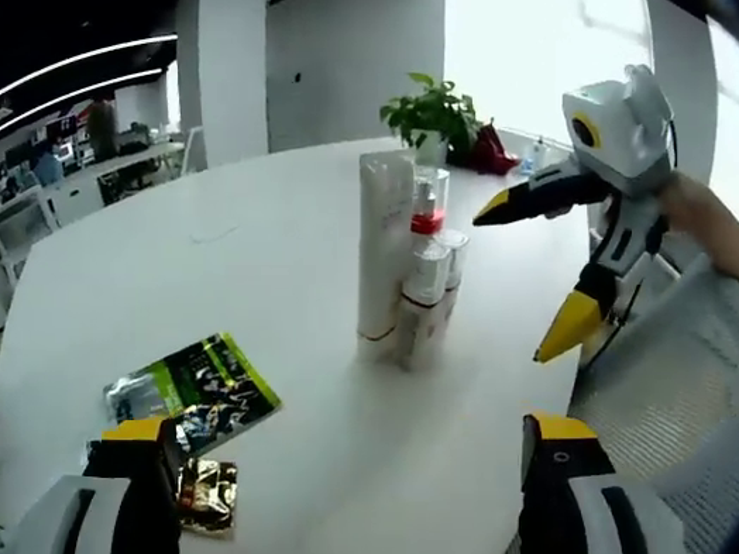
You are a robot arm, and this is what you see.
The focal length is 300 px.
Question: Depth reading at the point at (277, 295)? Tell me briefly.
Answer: Maybe 0.35 meters.

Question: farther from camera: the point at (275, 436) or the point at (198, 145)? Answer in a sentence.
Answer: The point at (198, 145) is more distant.

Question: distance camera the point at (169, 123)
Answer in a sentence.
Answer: I'd say 3.90 meters.

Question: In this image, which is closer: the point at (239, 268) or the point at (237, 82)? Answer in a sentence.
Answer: The point at (239, 268) is closest.

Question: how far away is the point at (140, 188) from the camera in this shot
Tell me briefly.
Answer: Looks like 2.38 meters.

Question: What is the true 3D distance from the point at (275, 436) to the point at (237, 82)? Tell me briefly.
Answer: Best guess: 3.03 meters.

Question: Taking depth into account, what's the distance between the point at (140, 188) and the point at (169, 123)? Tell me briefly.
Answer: Roughly 2.59 meters.

